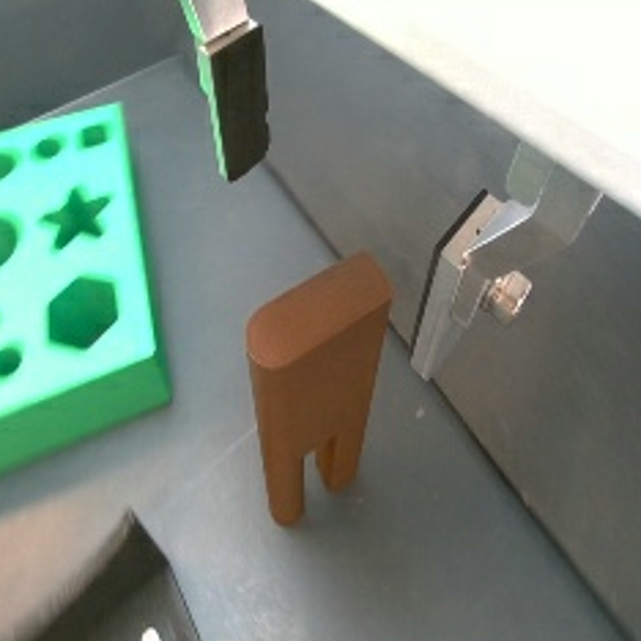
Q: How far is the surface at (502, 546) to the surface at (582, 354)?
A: 106 millimetres.
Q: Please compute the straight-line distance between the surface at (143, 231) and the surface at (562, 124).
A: 369 millimetres.
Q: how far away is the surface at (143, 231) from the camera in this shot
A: 380 millimetres.
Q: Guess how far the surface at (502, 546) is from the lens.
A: 283 millimetres.
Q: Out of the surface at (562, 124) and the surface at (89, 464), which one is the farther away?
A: The surface at (89, 464).
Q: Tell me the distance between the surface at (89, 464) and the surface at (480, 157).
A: 325 millimetres.
